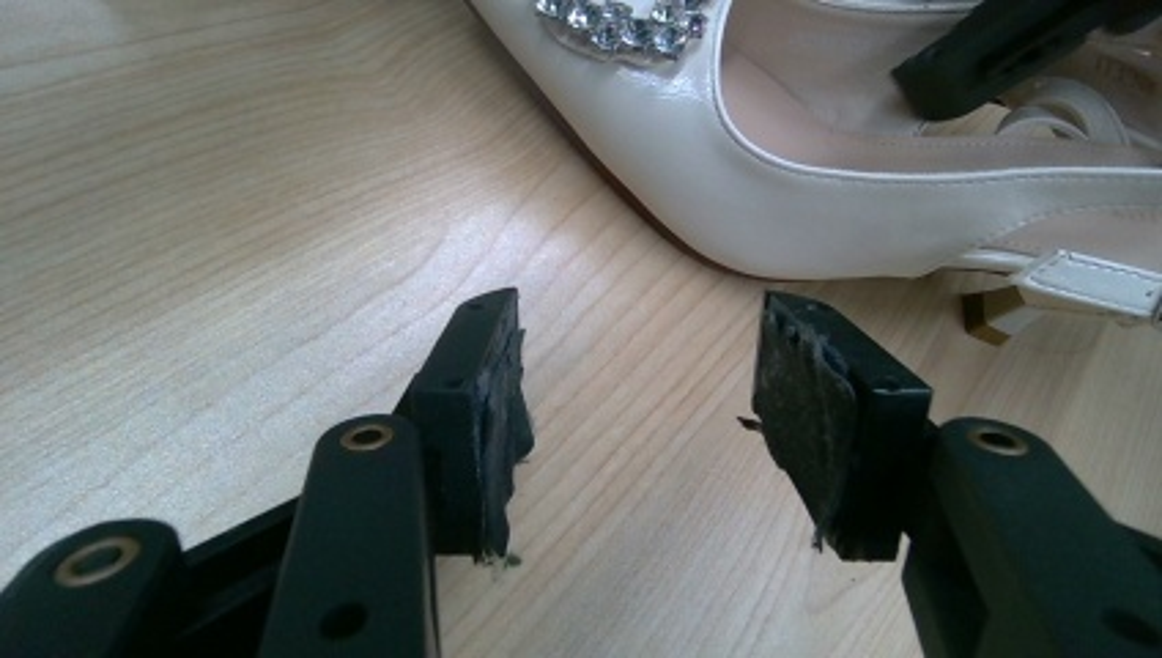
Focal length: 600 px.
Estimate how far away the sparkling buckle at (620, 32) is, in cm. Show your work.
Real size ~ 3.6 cm
Opposite edges: (554, 32), (702, 32)
Apparent size = 702 - 554 = 148 px
Depth = focal length * real size / apparent size = 600 * 3.6 / 148 = 14.6 cm
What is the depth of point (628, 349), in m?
0.155
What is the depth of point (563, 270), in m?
0.157
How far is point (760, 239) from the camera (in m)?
0.155
